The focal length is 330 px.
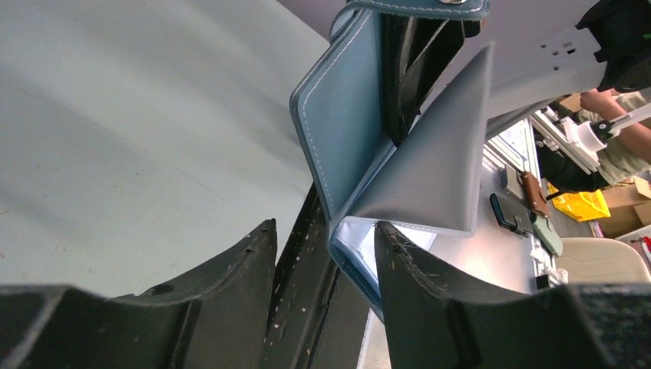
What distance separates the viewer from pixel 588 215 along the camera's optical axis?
2967 millimetres

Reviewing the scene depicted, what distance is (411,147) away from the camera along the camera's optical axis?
0.159 meters

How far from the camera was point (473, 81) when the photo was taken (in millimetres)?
163

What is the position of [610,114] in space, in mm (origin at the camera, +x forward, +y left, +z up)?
(1067, -923, 231)

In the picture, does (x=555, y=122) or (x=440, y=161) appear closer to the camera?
(x=440, y=161)

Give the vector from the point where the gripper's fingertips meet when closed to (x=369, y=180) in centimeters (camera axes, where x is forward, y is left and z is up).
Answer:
(1.7, -2.3, 2.1)

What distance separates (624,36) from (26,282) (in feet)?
1.981

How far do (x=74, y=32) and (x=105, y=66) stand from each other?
0.053 meters

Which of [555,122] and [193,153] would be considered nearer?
[193,153]

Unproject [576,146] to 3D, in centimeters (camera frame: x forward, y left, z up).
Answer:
(115.5, -87.9, 13.6)

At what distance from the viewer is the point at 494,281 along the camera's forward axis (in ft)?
1.987

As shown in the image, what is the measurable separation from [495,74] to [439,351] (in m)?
0.406

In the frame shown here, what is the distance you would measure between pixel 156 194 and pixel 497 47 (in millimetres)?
649

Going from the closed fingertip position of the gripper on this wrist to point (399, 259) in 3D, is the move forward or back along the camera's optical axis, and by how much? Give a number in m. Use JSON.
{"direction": "back", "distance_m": 0.051}

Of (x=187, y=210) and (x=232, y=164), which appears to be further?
(x=232, y=164)

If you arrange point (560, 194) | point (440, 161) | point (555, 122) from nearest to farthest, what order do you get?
point (440, 161), point (555, 122), point (560, 194)

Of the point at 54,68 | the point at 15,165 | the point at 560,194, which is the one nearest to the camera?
the point at 15,165

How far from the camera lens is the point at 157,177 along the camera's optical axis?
1.201 feet

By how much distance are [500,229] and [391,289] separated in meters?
0.681

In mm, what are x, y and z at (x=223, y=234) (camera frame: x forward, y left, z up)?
(378, 119, -56)

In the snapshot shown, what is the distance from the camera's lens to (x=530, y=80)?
369 mm

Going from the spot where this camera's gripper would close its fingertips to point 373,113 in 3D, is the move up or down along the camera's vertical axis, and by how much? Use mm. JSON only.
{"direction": "up", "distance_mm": 53}

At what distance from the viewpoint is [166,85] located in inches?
16.71

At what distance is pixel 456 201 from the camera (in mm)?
143

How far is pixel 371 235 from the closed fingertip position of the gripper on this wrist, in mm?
27

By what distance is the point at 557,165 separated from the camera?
1.279 metres

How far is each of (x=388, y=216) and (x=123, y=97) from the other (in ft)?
1.239
